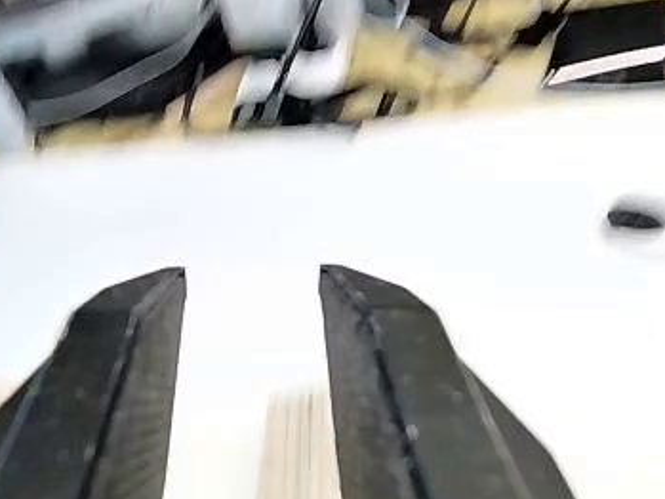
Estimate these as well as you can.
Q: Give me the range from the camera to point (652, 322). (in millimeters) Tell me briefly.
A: The camera sees point (652, 322) at a depth of 255 millimeters.
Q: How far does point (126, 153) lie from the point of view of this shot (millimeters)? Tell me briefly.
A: The distance between the lens and point (126, 153) is 465 millimeters.
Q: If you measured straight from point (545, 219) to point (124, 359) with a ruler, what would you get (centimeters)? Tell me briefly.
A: A string stretched from point (545, 219) to point (124, 359) would measure 28.1 centimeters.
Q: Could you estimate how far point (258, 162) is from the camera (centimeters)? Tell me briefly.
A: Relative to the camera, point (258, 162) sits at a depth of 40.8 centimeters.
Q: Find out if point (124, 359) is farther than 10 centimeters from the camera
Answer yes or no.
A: no
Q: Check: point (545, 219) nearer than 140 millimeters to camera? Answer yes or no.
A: no
